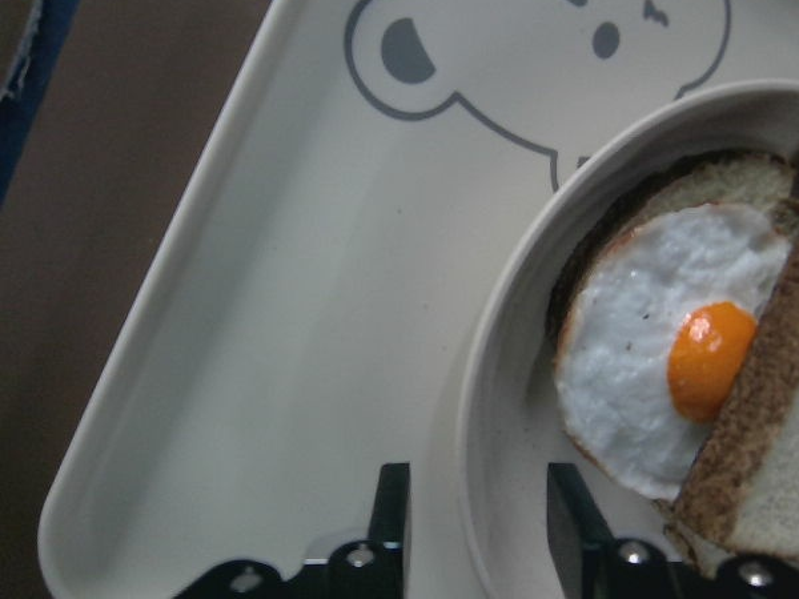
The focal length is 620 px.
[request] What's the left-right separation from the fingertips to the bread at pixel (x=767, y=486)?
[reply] Right: 0.074 metres
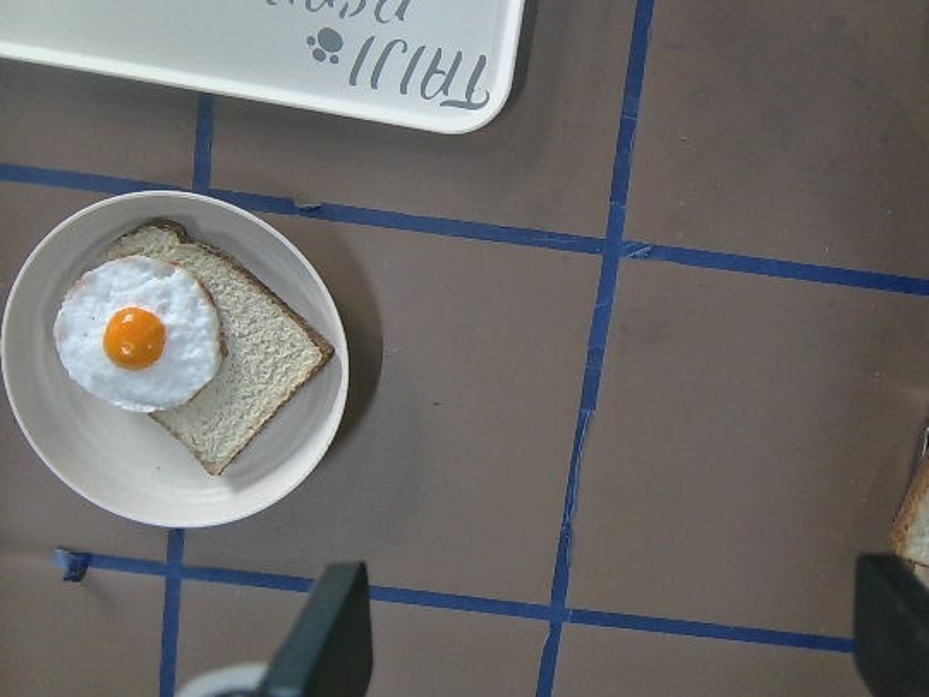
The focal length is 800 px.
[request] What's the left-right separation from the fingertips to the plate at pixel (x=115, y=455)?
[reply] Left: 0.276 metres
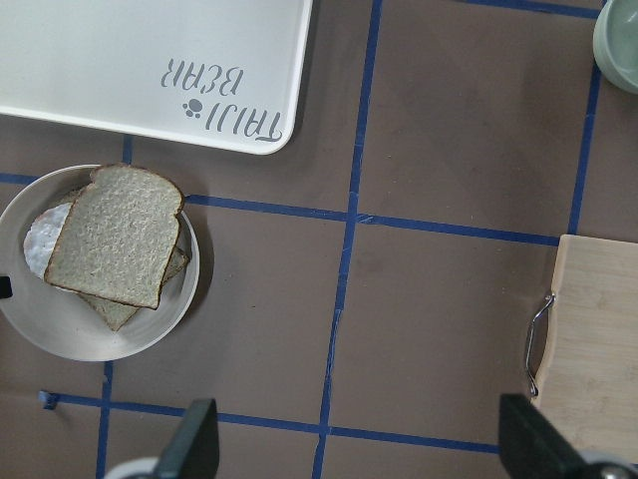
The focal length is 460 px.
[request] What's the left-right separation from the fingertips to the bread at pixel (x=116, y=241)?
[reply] Left: 0.215 metres
